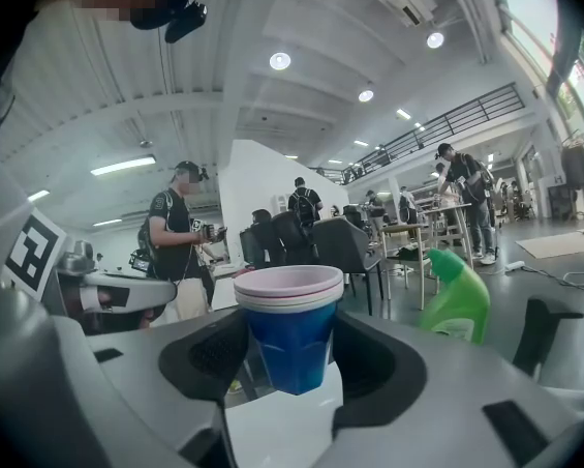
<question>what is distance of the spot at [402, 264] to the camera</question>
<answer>About 42.8in.</answer>
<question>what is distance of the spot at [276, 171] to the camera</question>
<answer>About 159.8in.</answer>
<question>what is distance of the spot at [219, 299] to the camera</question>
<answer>About 31.8in.</answer>
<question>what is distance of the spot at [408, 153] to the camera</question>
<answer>About 169.9in.</answer>
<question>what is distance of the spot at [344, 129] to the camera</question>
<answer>About 235.6in.</answer>
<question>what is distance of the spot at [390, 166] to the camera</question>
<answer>About 187.1in.</answer>
